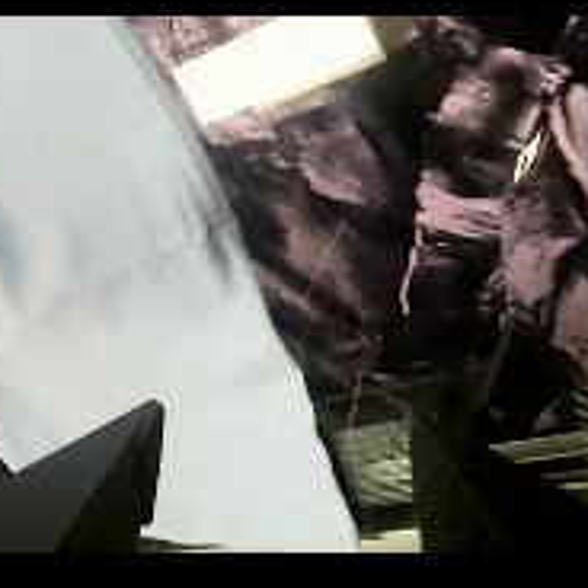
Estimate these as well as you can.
[request] Along the viewing direction, how far away is point column 433, row 404?
Options: 329mm | 627mm
[reply] 329mm
[request] what is distance of point column 551, row 388 to the camera
Options: 305mm | 47mm | 88mm | 164mm
[reply] 305mm
[request] Point column 362, row 522 and point column 407, row 286: which one is nearer to the camera?
Options: point column 362, row 522 | point column 407, row 286
[reply] point column 407, row 286
[request] What is the distance between point column 407, row 286 and point column 551, row 388, measured point to point?
Options: 157mm | 74mm | 334mm
[reply] 74mm
[request] Could you estimate how far point column 305, row 305 is from the camera?
Options: 506mm | 319mm
[reply] 319mm
[request] Between point column 330, row 116 and point column 305, row 305, how far is it?
Options: 46mm | 86mm | 13mm | 24mm
[reply] 86mm
